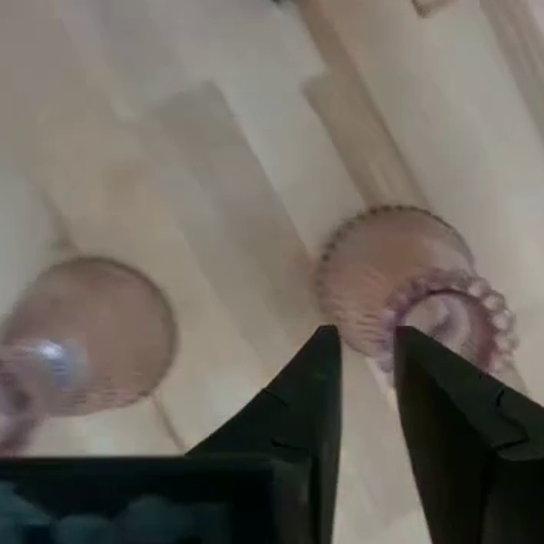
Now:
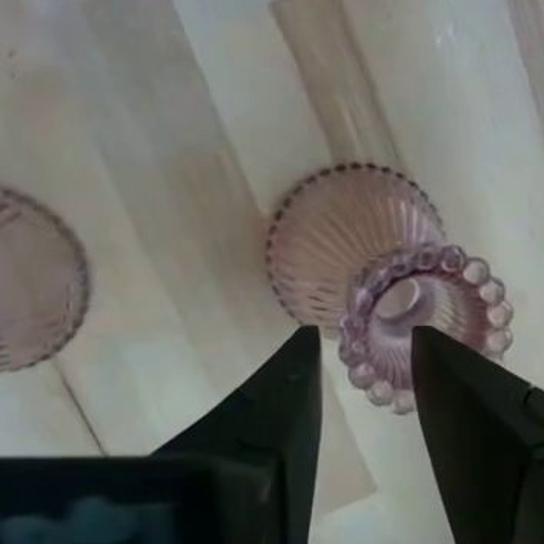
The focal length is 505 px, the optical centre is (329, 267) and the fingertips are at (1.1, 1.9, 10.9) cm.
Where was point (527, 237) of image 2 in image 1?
out of view
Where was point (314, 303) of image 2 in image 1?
[361, 328]
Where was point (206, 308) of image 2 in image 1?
[272, 342]
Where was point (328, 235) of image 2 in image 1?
[365, 269]
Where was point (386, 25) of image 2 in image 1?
[401, 92]
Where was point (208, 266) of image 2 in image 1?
[270, 307]
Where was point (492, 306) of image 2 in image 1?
[495, 315]
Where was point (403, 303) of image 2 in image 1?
[430, 321]
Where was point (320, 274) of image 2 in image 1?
[363, 303]
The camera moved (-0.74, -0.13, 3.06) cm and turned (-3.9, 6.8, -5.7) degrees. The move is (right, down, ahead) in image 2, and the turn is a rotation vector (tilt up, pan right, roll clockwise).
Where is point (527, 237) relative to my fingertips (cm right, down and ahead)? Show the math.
In image 1: out of view, so can't triangulate
Depth by eye ≈ 20.0 cm
Right of the camera = (x - centre x) · depth / focal length = (527 - 329) · 20.0 / 505 = 7.8 cm
Down from the camera = (y - centre y) · depth / focal length = (237 - 267) · 20.0 / 505 = -1.2 cm
Offset = (right, down, depth) - fingertips = (7.8, -1.2, 20.0) - (1.1, 1.9, 10.9) = (6.7, -3.1, 9.1) cm
Between the fingers? no
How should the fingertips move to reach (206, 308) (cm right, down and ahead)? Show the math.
In image 1: (272, 342)
Lens distortion: small
Without the rotation = (272, 342) rotated by (3.9, -6.8, 5.7) degrees = (205, 299)
Disparity in y = 299 - 308 = -9 px, too small to triangulate
Depth by eye ≈ 18.9 cm
Right of the camera = (x - centre x) · depth / focal length = (206 - 329) · 18.9 / 505 = -4.6 cm
Down from the camera = (y - centre y) · depth / focal length = (308 - 267) · 18.9 / 505 = 1.5 cm
Offset = (right, down, depth) - fingertips = (-4.6, 1.5, 18.9) - (1.1, 1.9, 10.9) = (-5.7, -0.4, 8.0) cm
Between the fingers? no
